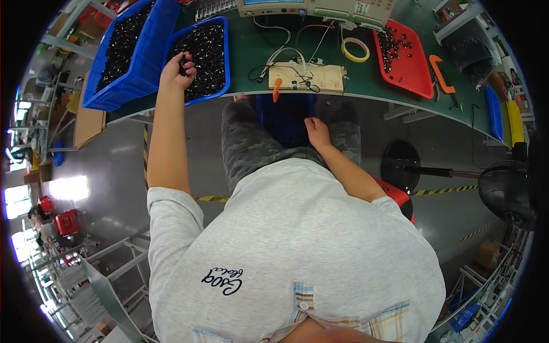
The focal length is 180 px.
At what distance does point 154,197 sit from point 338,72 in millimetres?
536

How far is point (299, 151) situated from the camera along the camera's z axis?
58.2 cm

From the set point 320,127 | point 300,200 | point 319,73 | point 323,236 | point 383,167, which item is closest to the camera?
point 323,236

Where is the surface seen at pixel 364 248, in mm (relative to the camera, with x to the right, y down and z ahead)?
(133, 109, 214)

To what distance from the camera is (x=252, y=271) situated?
210 mm

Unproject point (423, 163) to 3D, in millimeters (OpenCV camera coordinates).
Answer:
(1270, -83, 1074)

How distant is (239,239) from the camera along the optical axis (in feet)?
0.869

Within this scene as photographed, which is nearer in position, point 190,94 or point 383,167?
point 190,94

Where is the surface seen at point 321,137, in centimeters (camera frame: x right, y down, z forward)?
(15.7, -11.6, 54.8)

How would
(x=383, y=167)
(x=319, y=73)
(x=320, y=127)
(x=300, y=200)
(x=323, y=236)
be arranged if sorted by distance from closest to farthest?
(x=323, y=236) < (x=300, y=200) < (x=319, y=73) < (x=320, y=127) < (x=383, y=167)

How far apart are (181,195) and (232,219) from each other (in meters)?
0.117

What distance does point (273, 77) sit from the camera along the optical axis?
0.419 metres

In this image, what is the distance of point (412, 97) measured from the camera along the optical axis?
0.442 metres

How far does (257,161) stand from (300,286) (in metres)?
0.430

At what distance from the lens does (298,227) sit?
0.902ft

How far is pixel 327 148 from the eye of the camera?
1.689 feet

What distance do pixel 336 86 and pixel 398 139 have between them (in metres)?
1.091

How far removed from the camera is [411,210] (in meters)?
0.643

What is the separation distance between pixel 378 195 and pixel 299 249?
26.0cm

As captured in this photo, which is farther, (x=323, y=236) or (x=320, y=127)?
(x=320, y=127)

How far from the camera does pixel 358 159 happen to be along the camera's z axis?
0.601 metres

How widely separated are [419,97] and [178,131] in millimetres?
769
